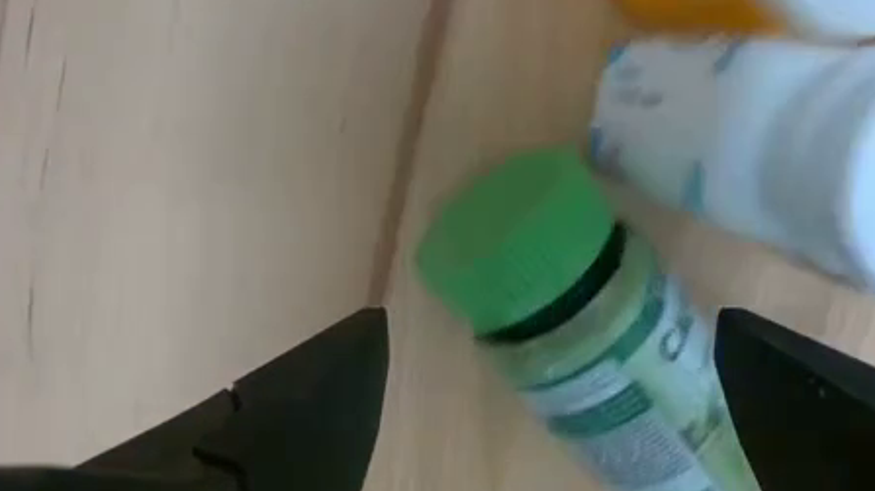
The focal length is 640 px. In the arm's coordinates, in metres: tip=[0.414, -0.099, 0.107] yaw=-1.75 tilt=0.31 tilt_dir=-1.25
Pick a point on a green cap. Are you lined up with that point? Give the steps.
Green cap: at (519, 229)
Where the gripper would land: (522, 291)
Offset right in the image ≈ 0.000 m
Offset up in the image ≈ 0.012 m
Image right, in the arm's axes = (cos(yaw), sin(yaw)) = (cos(-1.75), sin(-1.75)) = (-0.178, -0.984)
Image up, in the arm's axes = (-sin(yaw), cos(yaw)) = (0.984, -0.178)
Move = offset right · image right + offset up · image up = 0.000 · (-0.178, -0.984) + 0.012 · (0.984, -0.178) = (0.012, -0.002) m
Goal = tip + move = (0.414, -0.099) + (0.012, -0.002) = (0.426, -0.101) m
Distance to move = √(0.012² + (-0.002)²) = 0.012 m
Lined up (within 0.02 m)? 0.012 < 0.02, so yes
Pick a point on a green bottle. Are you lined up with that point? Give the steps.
Green bottle: at (537, 267)
Where the gripper would land: (522, 291)
Offset right in the image ≈ 0.003 m
Offset up in the image ≈ 0.006 m
Image right, in the arm's axes = (cos(yaw), sin(yaw)) = (cos(-1.75), sin(-1.75)) = (-0.178, -0.984)
Image up, in the arm's axes = (-sin(yaw), cos(yaw)) = (0.984, -0.178)
Move = offset right · image right + offset up · image up = 0.003 · (-0.178, -0.984) + 0.006 · (0.984, -0.178) = (0.005, -0.004) m
Goal = tip + move = (0.414, -0.099) + (0.005, -0.004) = (0.419, -0.103) m
Distance to move = √(0.005² + (-0.004)²) = 0.006 m
Lined up (within 0.02 m)? 0.006 < 0.02, so yes
